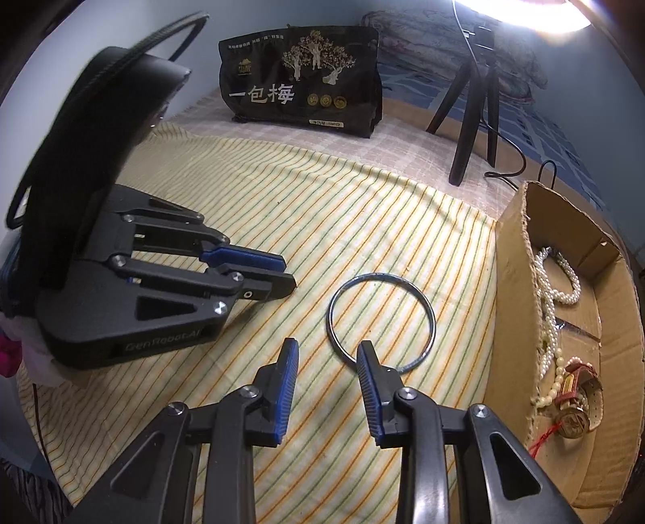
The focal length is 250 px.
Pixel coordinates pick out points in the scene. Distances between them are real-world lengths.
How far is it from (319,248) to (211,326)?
10.5 cm

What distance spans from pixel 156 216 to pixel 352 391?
15.6 cm

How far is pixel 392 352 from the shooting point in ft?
0.464

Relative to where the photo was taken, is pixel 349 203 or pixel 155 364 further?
pixel 349 203

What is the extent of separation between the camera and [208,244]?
13.7 cm

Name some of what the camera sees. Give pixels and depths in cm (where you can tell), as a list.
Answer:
- dark tripod (469,117): 19.2 cm
- white pearl bead strand (558,278)

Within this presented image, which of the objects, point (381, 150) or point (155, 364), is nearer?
point (155, 364)

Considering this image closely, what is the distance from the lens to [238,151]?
259 mm

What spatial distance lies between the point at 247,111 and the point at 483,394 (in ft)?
1.402

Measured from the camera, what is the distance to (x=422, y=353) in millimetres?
140

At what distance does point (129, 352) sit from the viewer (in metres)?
0.066

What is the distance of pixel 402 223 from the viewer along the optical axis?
19.2cm

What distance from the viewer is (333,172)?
22.9cm

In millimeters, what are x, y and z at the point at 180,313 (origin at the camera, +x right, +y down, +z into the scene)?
(-59, 13, 89)

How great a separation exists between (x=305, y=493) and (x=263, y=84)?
1.394 ft

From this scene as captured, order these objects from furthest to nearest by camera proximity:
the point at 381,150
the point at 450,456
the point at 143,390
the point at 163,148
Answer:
the point at 163,148 → the point at 381,150 → the point at 143,390 → the point at 450,456

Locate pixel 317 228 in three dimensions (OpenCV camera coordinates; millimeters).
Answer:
(-5, -40, 191)

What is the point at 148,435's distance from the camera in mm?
48
